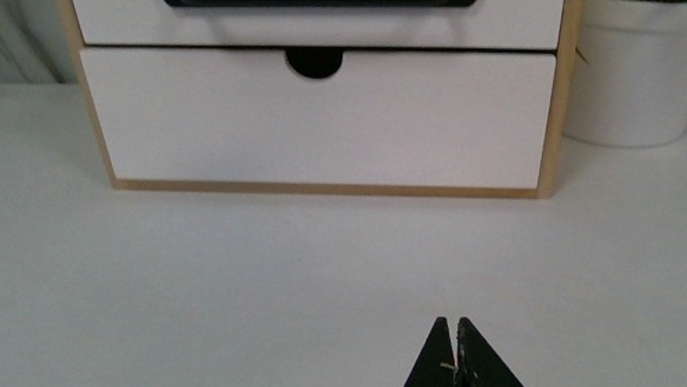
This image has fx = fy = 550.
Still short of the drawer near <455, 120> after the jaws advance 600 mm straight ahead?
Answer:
no
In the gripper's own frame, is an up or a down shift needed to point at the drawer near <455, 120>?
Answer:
down
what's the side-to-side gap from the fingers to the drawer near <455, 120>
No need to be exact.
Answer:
3 cm right
